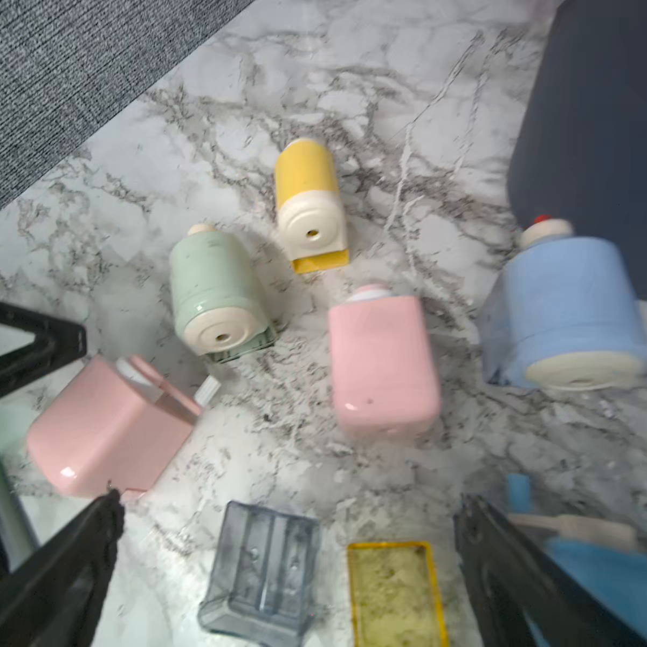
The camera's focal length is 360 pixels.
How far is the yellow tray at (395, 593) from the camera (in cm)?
20.6
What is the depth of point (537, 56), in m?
0.38
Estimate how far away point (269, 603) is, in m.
0.22
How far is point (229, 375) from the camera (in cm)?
29.0
